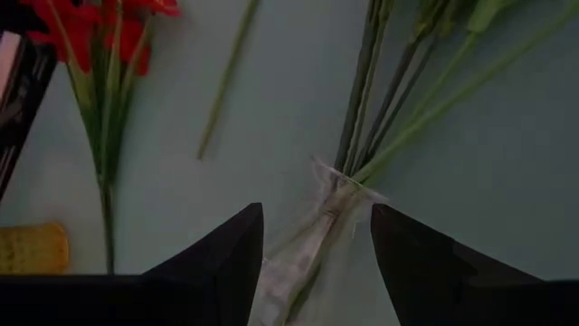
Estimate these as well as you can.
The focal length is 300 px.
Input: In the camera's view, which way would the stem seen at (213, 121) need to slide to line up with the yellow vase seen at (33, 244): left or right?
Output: left
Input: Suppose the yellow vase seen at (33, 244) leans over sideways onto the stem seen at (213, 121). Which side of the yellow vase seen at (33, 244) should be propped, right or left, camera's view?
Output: right
